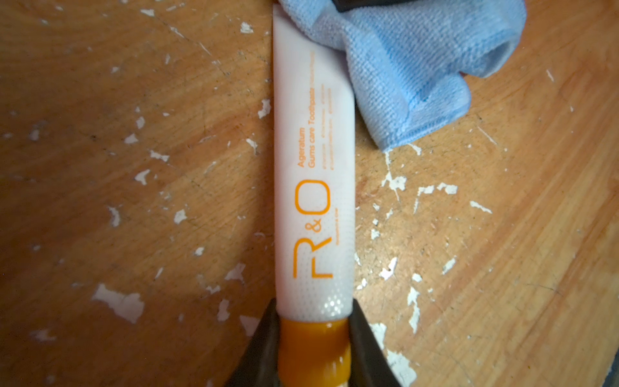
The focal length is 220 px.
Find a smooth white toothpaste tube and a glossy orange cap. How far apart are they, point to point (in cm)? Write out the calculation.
Smooth white toothpaste tube: at (314, 168), depth: about 8.7 cm
Glossy orange cap: at (314, 349), depth: about 7.3 cm
Gap across the image: about 5.9 cm
Depth gap = 8.7 - 7.3 = 1.4 cm
Distance = sqrt(gap across the image^2 + depth gap^2) = sqrt(5.9^2 + 1.4^2) = 6.1 cm
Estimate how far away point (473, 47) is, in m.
0.094
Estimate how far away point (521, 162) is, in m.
0.145
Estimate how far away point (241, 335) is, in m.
0.091
